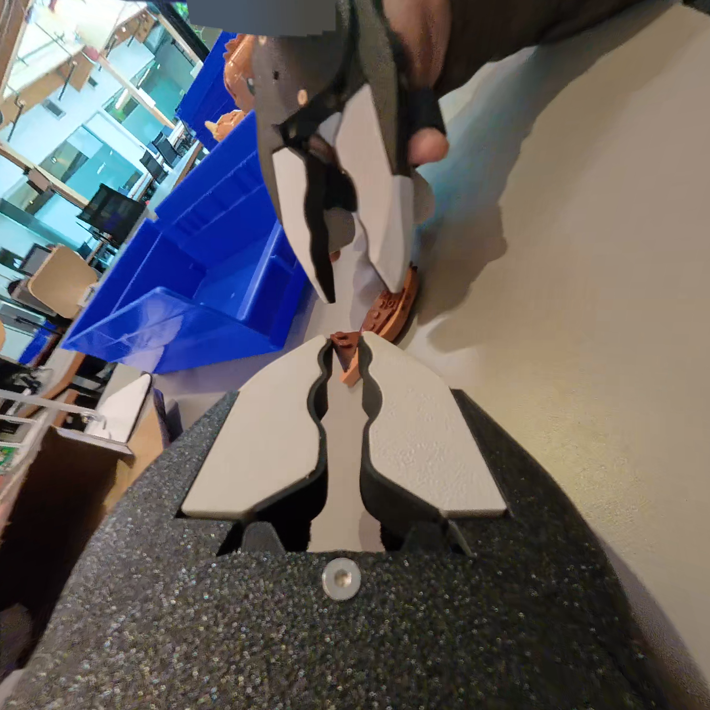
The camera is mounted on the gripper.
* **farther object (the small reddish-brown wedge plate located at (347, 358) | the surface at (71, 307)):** The surface at (71, 307)
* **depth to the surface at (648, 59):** 18.5 cm
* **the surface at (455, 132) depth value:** 26.6 cm
